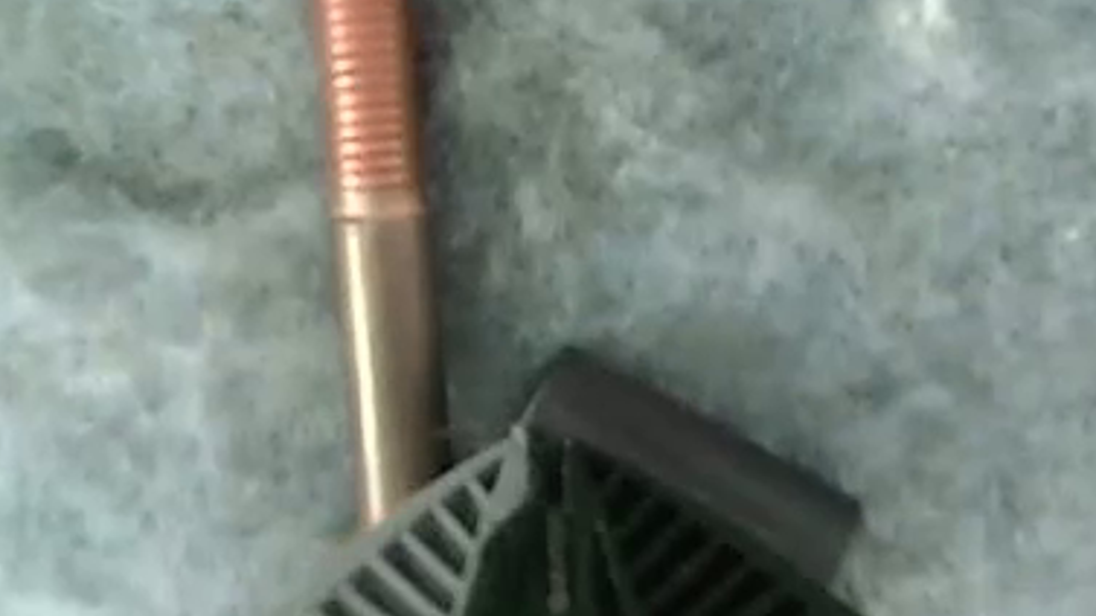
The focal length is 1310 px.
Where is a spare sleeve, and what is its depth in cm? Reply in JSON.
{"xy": [702, 463], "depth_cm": 12.9}
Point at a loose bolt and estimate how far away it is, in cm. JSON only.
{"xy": [373, 207], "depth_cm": 12.2}
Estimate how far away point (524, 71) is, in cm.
12.5
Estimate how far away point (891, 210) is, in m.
0.13
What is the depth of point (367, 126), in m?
0.12
